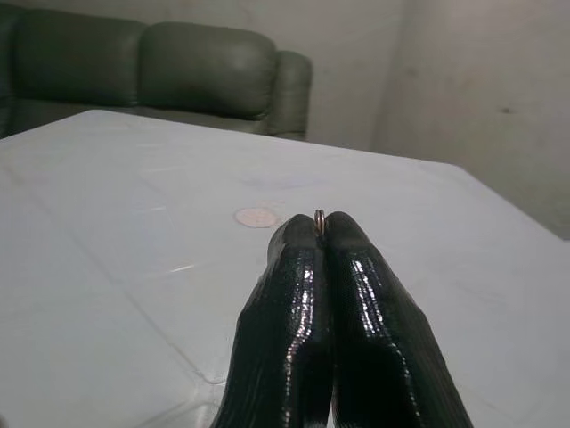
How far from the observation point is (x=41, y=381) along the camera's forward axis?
0.610 feet

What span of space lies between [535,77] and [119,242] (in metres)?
0.882

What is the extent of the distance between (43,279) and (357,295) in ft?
0.878

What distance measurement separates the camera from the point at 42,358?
198mm

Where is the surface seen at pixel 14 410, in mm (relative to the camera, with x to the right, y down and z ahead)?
(-126, 96, 171)

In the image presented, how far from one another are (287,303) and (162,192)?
38.6 cm

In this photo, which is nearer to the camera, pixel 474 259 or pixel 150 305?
pixel 150 305

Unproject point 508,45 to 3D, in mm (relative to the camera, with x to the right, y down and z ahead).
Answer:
(520, -371, 833)

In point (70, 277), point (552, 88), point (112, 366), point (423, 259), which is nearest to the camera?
point (112, 366)

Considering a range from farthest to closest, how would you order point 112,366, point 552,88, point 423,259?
point 552,88
point 423,259
point 112,366

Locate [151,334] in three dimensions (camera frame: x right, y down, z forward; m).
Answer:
(-0.081, 0.079, 0.223)

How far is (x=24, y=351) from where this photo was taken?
0.201 m

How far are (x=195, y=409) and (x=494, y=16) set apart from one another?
1.061m

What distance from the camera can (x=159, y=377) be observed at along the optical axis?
0.643 feet

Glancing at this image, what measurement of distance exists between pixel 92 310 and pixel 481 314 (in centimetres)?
28.6

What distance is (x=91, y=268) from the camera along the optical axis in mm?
274

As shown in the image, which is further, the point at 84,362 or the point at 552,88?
the point at 552,88

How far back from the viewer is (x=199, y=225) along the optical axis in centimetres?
35.9

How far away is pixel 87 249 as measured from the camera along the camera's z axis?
0.297 meters

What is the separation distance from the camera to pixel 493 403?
20.8 cm

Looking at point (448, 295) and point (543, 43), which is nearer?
point (448, 295)

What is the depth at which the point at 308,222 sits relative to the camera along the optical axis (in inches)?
3.72

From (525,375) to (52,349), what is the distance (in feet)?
0.943
